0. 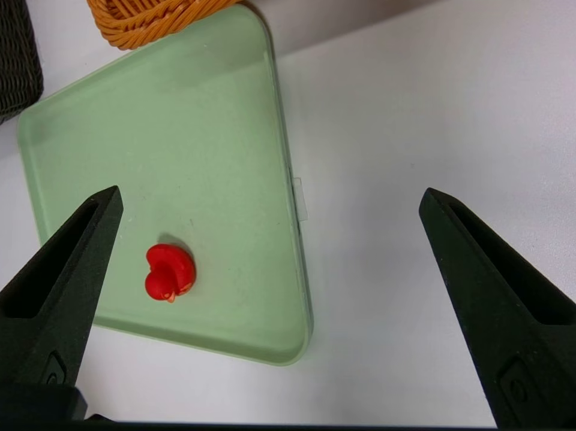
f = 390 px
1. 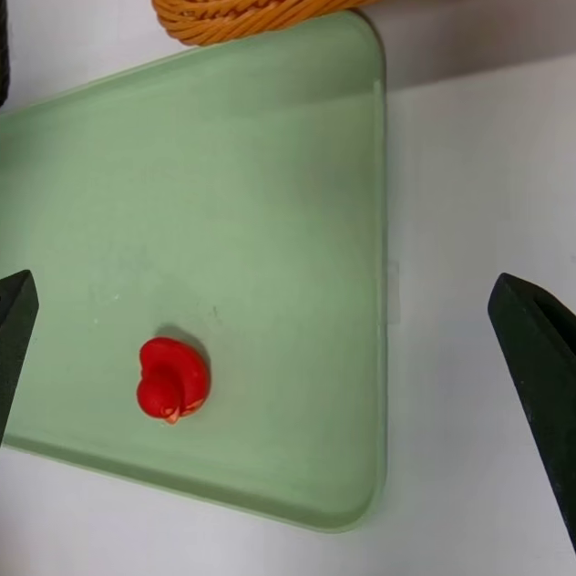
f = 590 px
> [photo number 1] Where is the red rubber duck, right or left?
left
